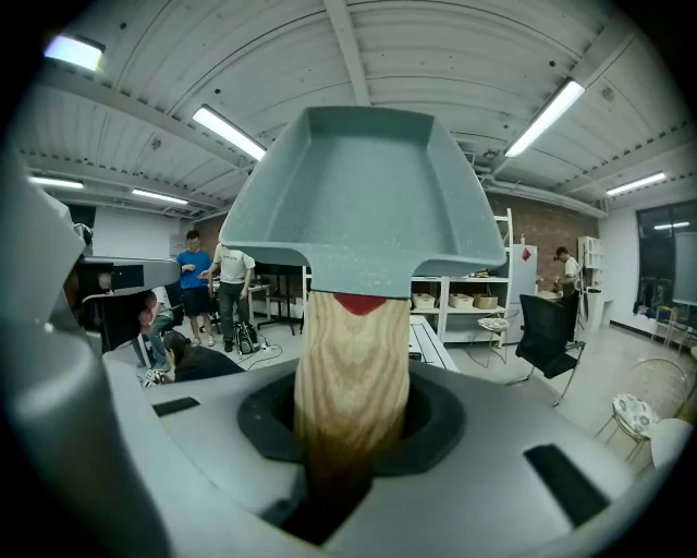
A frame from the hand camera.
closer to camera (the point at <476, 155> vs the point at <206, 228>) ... point at <476, 155>
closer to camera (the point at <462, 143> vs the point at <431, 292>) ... point at <462, 143>
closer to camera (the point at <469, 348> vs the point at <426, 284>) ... point at <469, 348>
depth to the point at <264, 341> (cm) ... 230
